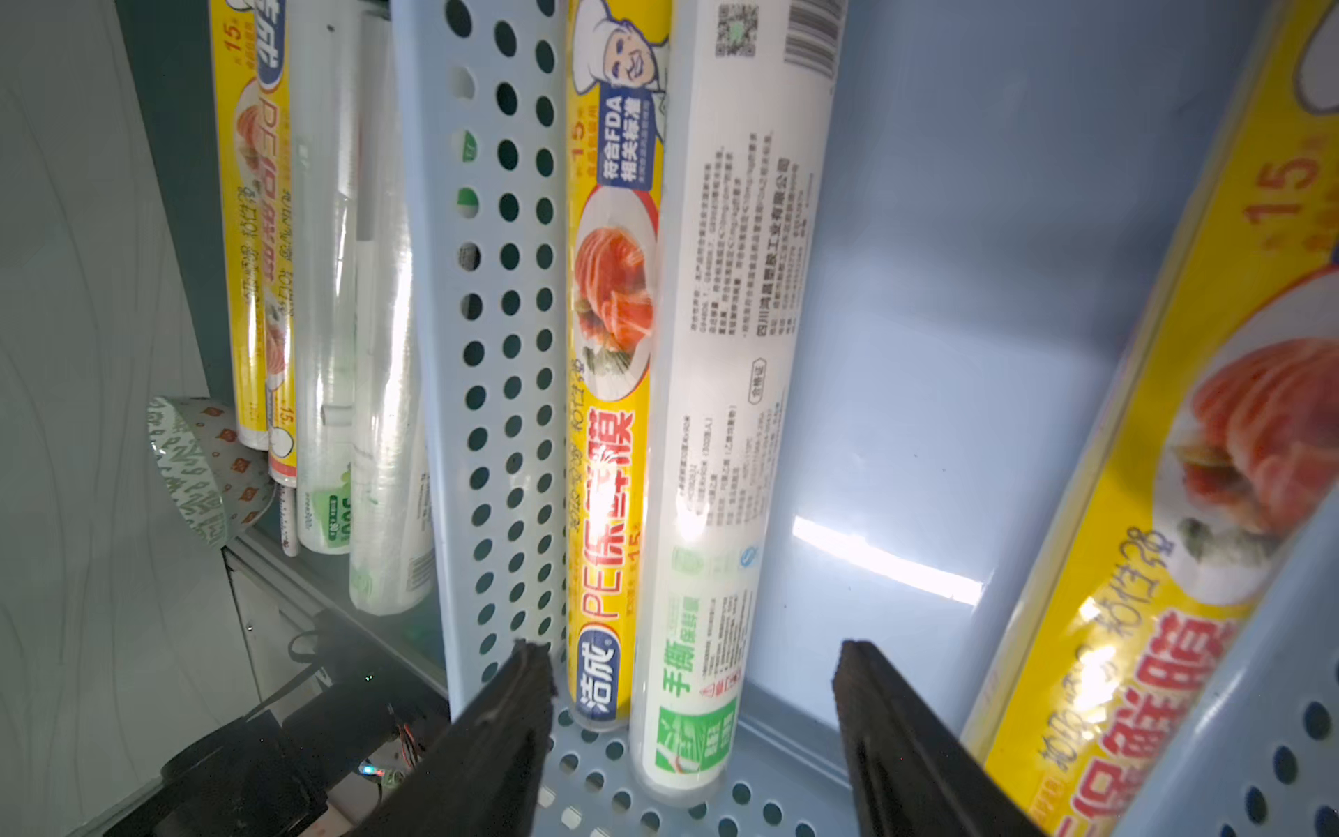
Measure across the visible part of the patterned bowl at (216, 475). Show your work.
Physical size ~ 11.2 cm
Edges: (162, 396), (251, 524)
Size in pixels = sqrt((251 - 162)**2 + (524 - 396)**2) = 156 px
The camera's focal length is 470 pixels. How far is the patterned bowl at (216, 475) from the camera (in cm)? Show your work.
Depth = focal length * physical size / size in pixels = 470 * 11.2 / 156 = 33.7 cm
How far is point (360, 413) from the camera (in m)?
0.242
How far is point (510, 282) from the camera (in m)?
0.154
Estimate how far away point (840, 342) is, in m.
0.163
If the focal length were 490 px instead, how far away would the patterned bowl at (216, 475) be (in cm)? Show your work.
Depth = focal length * physical size / size in pixels = 490 * 11.2 / 156 = 35.2 cm
